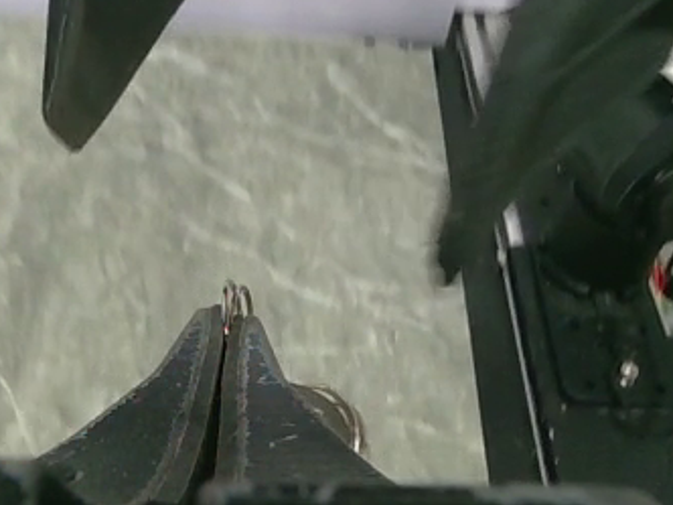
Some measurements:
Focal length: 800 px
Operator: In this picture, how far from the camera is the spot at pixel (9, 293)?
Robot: 45.7 centimeters
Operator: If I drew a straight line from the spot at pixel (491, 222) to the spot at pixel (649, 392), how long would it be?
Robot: 36.2 centimeters
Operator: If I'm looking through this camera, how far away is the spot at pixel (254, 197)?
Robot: 53.4 centimeters
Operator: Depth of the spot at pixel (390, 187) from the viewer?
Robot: 55.5 centimeters
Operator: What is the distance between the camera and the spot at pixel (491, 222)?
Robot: 13.9 centimeters
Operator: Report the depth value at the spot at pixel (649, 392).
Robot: 45.9 centimeters
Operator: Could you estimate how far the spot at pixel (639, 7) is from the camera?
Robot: 14.4 centimeters
